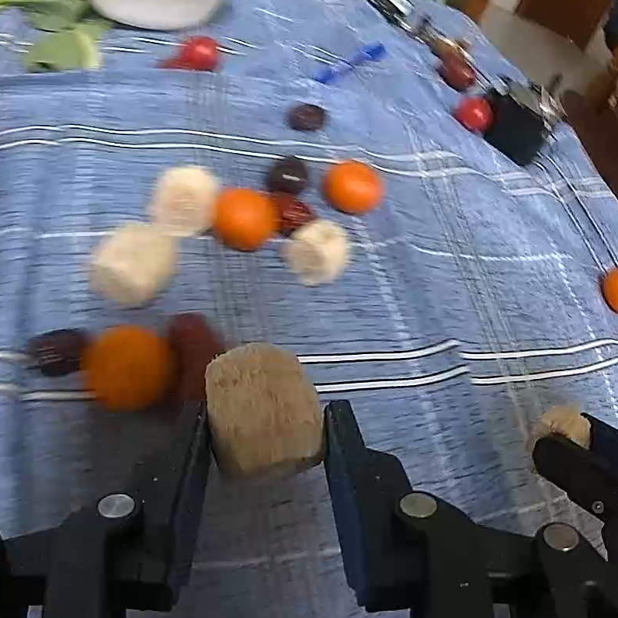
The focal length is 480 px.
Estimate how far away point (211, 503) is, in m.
0.171
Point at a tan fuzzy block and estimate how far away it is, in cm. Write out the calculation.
Pixel: (262, 402)
Edge pixels: (256, 343), (272, 474)
Span in the image = sqrt((272 - 256)^2 + (474 - 343)^2) = 132 px
Actual span ≈ 3.2 cm
Distance from the camera = focal length * actual span / span in the image = 480 * 3.2 / 132 = 11.6 cm
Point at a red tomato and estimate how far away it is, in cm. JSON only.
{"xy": [473, 111], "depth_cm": 36.6}
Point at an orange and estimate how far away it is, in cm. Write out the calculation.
Pixel: (129, 363)
Edge pixels: (128, 325), (128, 410)
Span in the image = 410 - 325 = 85 px
Actual span ≈ 3.2 cm
Distance from the camera = focal length * actual span / span in the image = 480 * 3.2 / 85 = 18.1 cm
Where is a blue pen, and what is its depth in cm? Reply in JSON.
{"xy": [370, 51], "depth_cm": 41.3}
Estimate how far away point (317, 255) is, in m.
0.226
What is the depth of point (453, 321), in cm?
25.0
